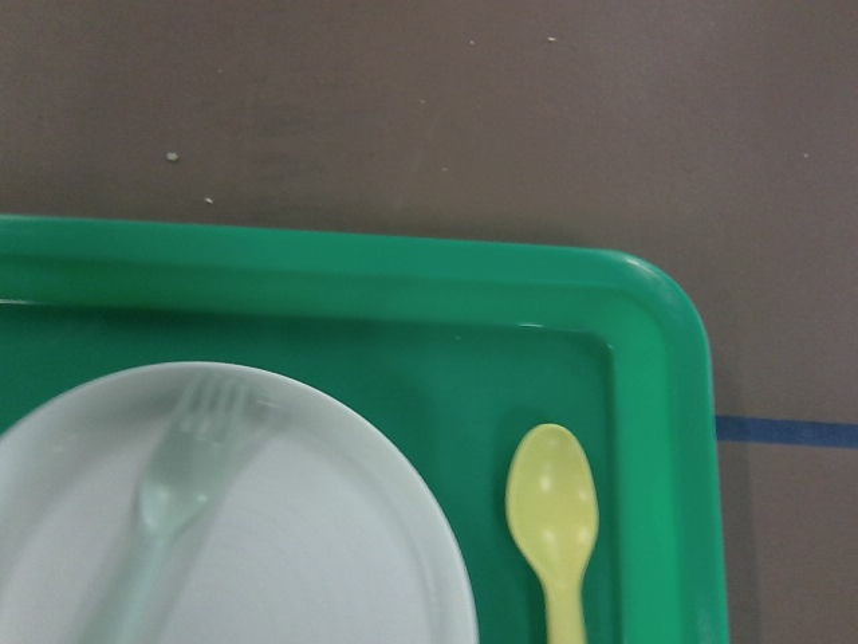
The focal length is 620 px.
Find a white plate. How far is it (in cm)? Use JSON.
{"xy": [329, 544], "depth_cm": 22.8}
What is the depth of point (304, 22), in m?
0.268
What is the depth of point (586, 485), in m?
0.232
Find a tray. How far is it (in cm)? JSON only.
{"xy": [463, 345], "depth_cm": 24.8}
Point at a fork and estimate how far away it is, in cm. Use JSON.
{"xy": [189, 468], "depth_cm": 22.2}
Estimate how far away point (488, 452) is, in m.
0.241
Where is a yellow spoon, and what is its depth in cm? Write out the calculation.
Location: (553, 513)
Endpoints: (512, 533), (595, 533)
Span in pixels = 595 - 512 = 83 px
Physical span ~ 3.0 cm
Depth = focal length * physical span / span in pixels = 620 * 3.0 / 83 = 22.4 cm
